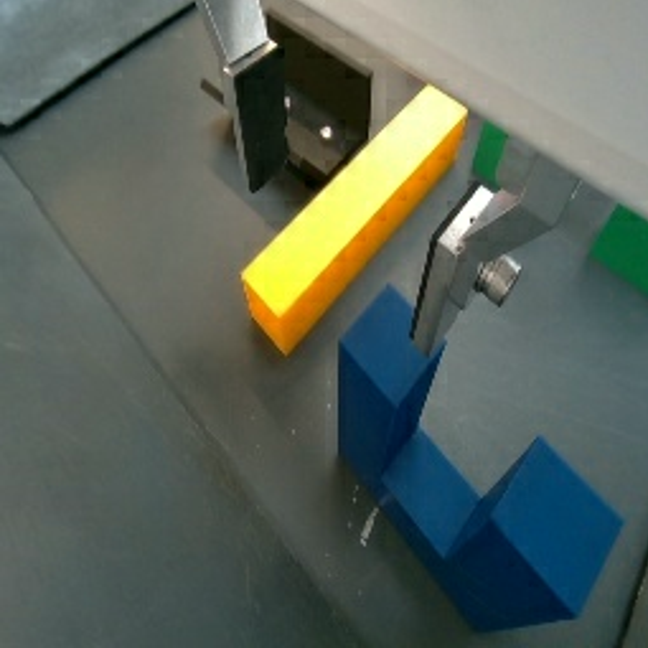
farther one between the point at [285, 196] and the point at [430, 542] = point at [285, 196]
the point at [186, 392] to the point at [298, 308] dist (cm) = 8.6
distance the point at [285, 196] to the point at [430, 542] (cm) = 22.5
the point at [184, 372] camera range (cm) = 26.6
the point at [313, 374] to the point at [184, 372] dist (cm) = 8.8
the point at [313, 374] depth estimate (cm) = 26.2
